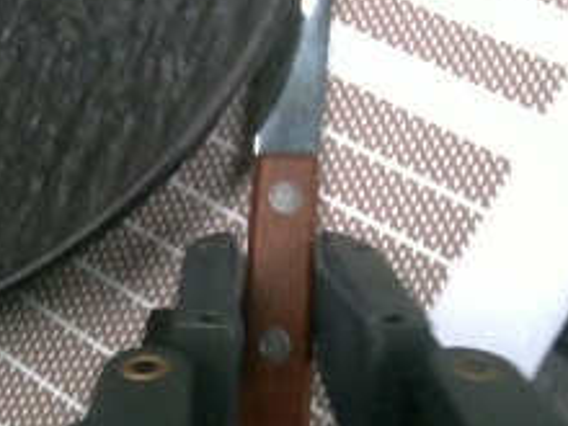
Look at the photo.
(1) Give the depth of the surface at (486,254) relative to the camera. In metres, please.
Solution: 0.116 m
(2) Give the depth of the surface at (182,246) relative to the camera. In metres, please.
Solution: 0.117 m
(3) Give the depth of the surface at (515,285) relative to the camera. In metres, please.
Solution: 0.115 m
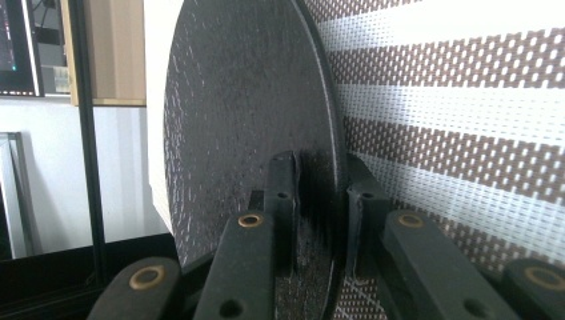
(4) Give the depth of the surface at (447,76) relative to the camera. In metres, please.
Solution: 0.073 m
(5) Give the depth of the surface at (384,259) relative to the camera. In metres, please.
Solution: 0.065 m
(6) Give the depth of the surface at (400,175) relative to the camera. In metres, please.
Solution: 0.087 m
